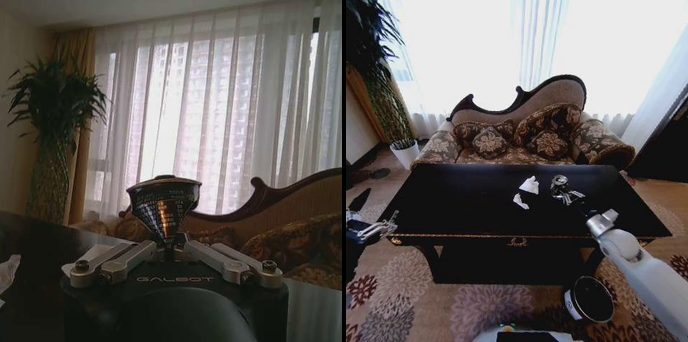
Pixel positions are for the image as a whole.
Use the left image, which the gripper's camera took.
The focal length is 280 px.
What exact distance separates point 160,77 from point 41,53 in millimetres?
1321

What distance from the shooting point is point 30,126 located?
2793 mm

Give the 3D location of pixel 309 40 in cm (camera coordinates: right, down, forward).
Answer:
(105.1, -99.6, 218.6)

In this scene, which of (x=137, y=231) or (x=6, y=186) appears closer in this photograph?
(x=137, y=231)

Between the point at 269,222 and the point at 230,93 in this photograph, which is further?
the point at 230,93

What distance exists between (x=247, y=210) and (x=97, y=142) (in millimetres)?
1760

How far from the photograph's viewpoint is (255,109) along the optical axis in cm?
228.2

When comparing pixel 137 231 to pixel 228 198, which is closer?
pixel 137 231

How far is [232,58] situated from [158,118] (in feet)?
2.639

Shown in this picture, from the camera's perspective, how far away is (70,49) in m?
2.809

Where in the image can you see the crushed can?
[164,201]

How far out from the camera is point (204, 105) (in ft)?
7.977

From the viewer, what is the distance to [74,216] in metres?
2.763

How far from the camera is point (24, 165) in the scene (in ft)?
9.147

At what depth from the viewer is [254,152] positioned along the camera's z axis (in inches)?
89.22

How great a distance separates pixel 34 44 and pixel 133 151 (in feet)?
4.925

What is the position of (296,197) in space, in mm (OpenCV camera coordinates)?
(686, 143, 1570)

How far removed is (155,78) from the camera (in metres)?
2.610
